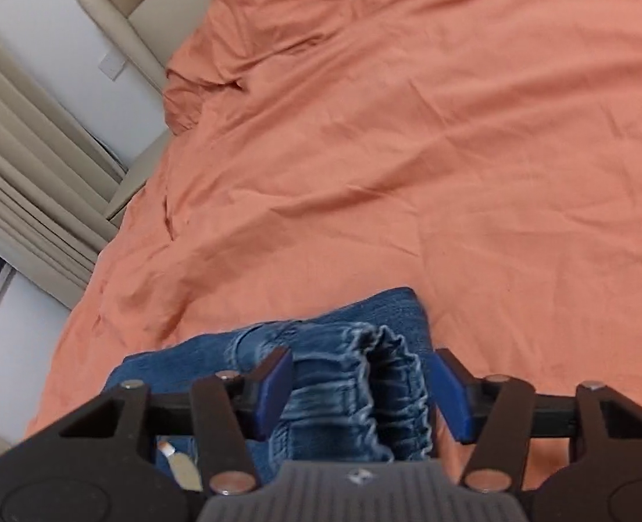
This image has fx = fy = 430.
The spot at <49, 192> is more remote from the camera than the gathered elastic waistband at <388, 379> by 110.0 centimetres.
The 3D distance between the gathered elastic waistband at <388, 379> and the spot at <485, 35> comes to 33.5 centimetres.
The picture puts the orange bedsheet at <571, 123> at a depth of 23.0 centimetres.
